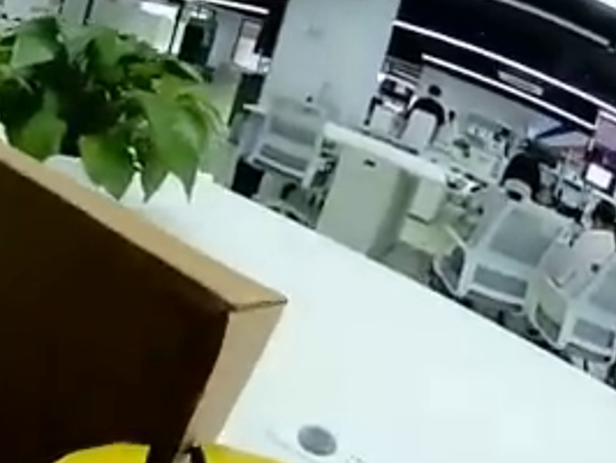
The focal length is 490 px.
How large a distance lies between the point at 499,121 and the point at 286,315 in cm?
613.8

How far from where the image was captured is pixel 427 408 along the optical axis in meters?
0.56

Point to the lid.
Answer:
(12, 292)

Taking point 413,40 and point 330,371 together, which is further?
point 413,40

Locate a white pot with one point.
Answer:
(70,165)

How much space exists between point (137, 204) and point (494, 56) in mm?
5973

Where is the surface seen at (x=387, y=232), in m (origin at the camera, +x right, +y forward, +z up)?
(0.574, 3.465, -0.011)

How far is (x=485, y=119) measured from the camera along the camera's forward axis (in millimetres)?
6047

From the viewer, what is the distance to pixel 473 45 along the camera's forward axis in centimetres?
569.0

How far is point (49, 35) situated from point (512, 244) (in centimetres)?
241.9

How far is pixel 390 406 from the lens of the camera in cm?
54.0

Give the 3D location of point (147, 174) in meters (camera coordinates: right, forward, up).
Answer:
(-0.211, 0.619, 0.075)

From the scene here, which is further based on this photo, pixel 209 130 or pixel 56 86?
pixel 209 130

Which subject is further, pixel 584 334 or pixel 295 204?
pixel 295 204

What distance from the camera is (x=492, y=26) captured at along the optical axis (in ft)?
18.40

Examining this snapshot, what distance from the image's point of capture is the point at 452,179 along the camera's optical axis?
10.284 ft

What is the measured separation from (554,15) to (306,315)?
17.651ft

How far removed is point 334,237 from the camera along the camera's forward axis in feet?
10.60

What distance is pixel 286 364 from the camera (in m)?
0.54
